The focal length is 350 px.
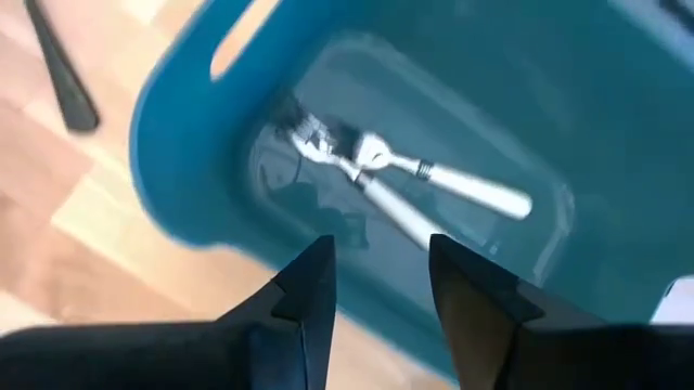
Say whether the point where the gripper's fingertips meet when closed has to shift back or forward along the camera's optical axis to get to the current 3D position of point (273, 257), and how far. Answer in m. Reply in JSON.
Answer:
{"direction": "forward", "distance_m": 0.073}

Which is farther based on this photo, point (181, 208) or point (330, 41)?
point (330, 41)

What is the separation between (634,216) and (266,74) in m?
0.250

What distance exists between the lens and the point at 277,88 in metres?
0.238

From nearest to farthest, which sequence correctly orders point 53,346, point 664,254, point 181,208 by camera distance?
1. point 53,346
2. point 181,208
3. point 664,254

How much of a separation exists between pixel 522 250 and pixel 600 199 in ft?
0.209

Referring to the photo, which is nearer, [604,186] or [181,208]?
[181,208]

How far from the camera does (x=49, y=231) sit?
0.224 m

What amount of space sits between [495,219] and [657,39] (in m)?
0.143

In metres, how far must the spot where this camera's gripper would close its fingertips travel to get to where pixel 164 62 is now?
0.100

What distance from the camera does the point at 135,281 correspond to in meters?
0.230

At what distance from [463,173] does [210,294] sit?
0.647 ft

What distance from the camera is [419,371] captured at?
25.7 cm

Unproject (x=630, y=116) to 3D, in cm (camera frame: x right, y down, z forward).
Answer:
(15.7, -4.3, 19.4)

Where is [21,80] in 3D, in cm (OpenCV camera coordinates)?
(-20.6, -7.3, 22.4)

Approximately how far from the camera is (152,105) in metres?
0.126

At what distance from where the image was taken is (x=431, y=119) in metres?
0.262

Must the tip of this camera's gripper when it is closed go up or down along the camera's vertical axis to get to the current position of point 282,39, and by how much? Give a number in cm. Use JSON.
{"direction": "up", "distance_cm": 10.5}

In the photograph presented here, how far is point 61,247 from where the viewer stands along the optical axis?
8.83 inches

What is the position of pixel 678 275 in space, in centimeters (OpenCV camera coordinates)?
(18.5, 4.5, 19.6)

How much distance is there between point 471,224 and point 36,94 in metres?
0.306

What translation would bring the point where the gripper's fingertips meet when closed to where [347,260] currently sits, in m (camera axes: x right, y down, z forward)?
(-0.009, 0.027, 0.141)

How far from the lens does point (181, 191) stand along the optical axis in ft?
0.497

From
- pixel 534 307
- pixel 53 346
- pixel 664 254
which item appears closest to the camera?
pixel 53 346

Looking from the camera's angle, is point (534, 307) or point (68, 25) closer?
point (534, 307)

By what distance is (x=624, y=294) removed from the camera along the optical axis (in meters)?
0.211

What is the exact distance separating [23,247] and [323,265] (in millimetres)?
241
